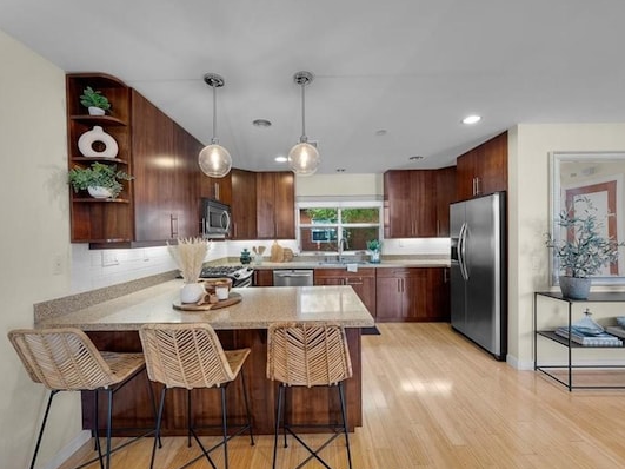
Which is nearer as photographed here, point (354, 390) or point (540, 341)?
point (354, 390)

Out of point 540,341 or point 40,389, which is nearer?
point 40,389

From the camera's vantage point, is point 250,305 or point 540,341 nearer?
point 250,305

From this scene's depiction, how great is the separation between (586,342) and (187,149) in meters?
3.95

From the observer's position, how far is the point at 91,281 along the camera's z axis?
6.76ft

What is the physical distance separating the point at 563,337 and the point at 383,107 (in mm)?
2591

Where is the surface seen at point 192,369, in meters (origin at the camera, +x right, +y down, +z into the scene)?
(-0.59, 0.66, 1.44)

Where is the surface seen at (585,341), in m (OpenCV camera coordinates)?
(2.33, 0.91, 2.46)

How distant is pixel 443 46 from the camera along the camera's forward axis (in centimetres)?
157

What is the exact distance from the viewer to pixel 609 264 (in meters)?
2.77

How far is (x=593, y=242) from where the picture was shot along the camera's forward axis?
102 inches

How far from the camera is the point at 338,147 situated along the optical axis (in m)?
3.45

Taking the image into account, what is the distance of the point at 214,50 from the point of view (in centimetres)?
159

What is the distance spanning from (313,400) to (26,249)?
6.22 feet

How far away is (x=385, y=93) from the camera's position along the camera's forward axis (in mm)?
2109

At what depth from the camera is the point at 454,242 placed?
380 cm

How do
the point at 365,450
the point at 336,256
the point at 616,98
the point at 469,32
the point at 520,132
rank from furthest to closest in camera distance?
the point at 336,256 → the point at 520,132 → the point at 616,98 → the point at 365,450 → the point at 469,32

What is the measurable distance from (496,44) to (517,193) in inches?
68.1

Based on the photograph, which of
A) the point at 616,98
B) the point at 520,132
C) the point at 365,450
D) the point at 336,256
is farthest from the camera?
the point at 336,256

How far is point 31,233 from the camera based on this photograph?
1620 millimetres

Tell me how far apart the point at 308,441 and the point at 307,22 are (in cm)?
239

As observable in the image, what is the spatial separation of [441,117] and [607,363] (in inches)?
113

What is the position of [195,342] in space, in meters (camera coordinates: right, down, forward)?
(-0.55, 0.51, 1.39)
